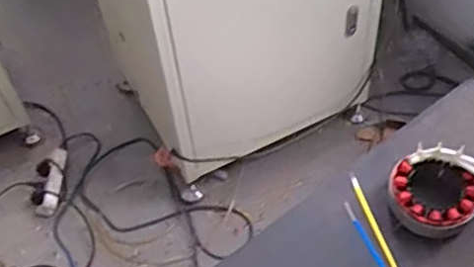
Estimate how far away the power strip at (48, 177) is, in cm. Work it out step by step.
Opposite edges: (56, 147), (43, 216)
Actual span ≈ 18.6 cm
Span in pixels = √((56 - 43)² + (216 - 147)²) = 70 px
Focal length ≈ 590 px
Depth = focal length · actual span / span in pixels = 590 · 18.6 / 70 = 156.8 cm
